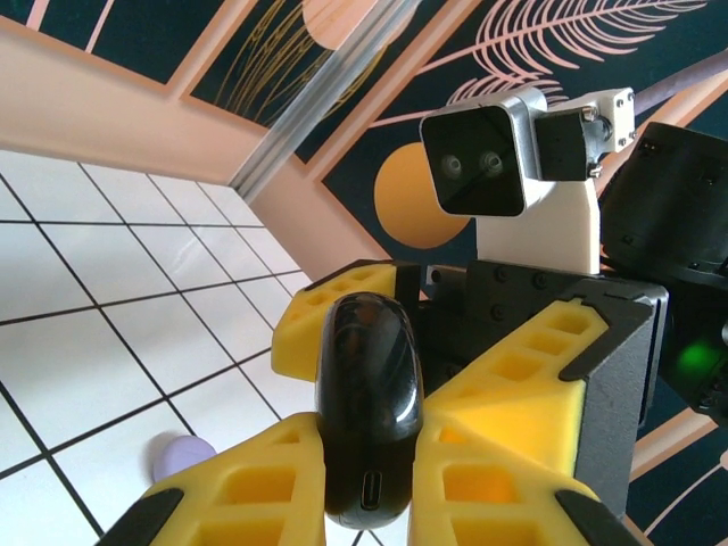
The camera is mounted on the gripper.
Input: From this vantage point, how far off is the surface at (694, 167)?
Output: 18.4 cm, roughly.
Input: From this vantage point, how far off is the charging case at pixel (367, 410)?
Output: 7.7 cm, roughly.
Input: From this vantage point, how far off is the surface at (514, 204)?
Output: 15.9 cm, roughly.
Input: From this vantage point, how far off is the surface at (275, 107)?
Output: 75.6 cm, roughly.
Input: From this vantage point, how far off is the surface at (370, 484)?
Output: 7.9 cm, roughly.
